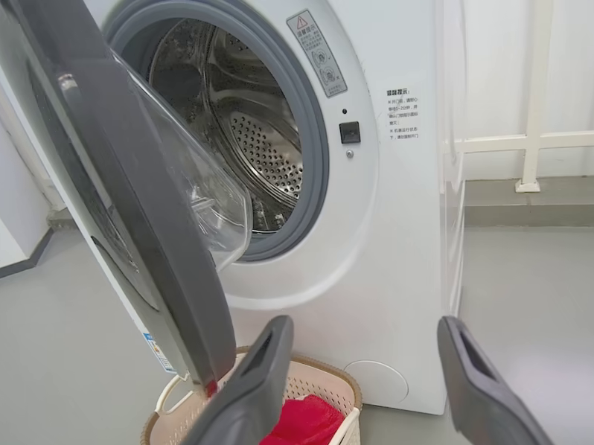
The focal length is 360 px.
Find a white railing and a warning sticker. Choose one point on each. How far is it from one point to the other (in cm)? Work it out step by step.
White railing: pixel (537, 140), depth: about 105.8 cm
Warning sticker: pixel (401, 99), depth: about 34.4 cm
Difference across the image: about 55.0 cm
Depth difference = 105.8 - 34.4 = 71.4 cm
Distance = sqrt(difference across the image^2 + depth difference^2) = sqrt(55.0^2 + 71.4^2) = 90.1 cm
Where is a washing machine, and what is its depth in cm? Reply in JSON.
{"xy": [309, 86], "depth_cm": 38.4}
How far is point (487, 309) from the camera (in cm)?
80.2
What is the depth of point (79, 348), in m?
0.923
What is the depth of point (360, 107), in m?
0.375
